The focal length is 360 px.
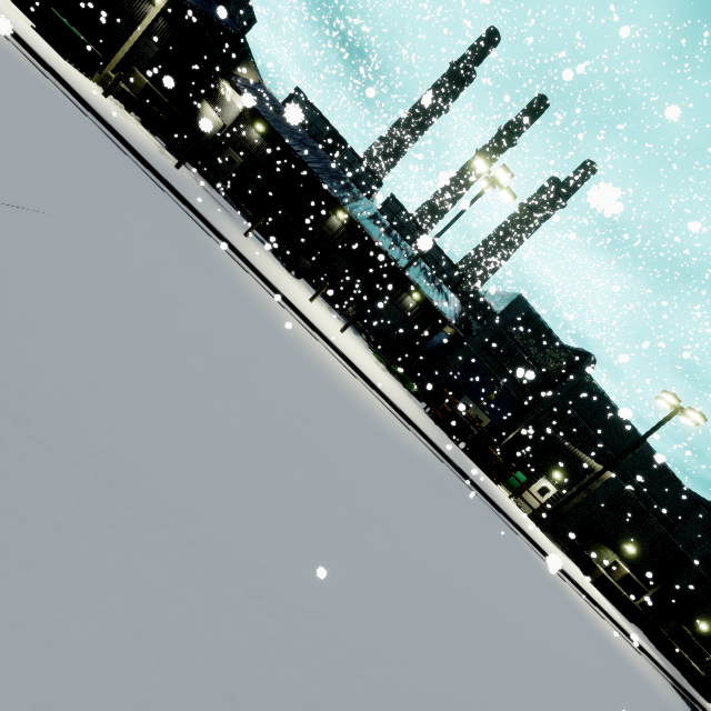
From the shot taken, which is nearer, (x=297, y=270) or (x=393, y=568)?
(x=393, y=568)

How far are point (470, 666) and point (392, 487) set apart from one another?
290cm

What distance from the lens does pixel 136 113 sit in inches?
750

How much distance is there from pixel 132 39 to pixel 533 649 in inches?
1051

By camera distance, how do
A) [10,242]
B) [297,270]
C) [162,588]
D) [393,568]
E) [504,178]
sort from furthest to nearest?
[297,270]
[504,178]
[393,568]
[10,242]
[162,588]

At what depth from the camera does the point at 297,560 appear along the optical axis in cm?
316

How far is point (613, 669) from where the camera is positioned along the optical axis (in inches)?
379

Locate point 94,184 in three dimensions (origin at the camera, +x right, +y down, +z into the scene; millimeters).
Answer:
(-4772, -3124, 6512)

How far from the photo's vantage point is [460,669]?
388 cm

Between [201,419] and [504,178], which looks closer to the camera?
[201,419]

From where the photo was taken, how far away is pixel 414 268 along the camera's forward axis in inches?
1104

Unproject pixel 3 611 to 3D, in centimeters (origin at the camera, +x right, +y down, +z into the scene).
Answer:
(-150, 110, 152)

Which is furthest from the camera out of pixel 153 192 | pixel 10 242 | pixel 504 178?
pixel 504 178

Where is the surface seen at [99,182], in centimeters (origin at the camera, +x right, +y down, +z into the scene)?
(-489, -330, 679)

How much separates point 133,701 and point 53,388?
78.9 inches

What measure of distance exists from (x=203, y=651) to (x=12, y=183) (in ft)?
17.8

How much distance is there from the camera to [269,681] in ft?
7.12

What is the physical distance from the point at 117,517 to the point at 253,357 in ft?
13.5

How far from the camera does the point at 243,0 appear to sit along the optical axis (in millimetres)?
24484

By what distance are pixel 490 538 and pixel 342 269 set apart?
25.5m

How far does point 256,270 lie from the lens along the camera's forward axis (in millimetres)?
11891

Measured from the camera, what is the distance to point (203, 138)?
2756 centimetres
